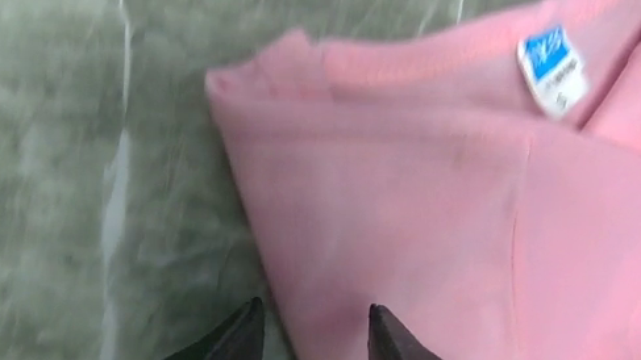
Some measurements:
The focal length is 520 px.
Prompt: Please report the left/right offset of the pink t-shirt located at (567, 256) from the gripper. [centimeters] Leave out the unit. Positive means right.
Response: 10.2

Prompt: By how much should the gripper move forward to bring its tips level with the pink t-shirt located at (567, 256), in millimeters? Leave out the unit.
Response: 53

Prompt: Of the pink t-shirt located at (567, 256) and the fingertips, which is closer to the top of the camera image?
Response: the pink t-shirt located at (567, 256)

